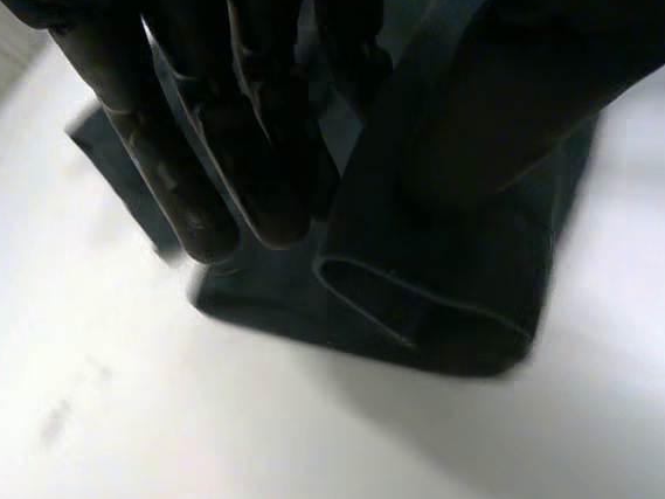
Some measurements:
distance from camera to pixel x=43, y=317: 36 cm
Distance (pixel x=611, y=346, pixel x=442, y=406): 8 cm
pixel x=442, y=406 distance from lens: 21 cm
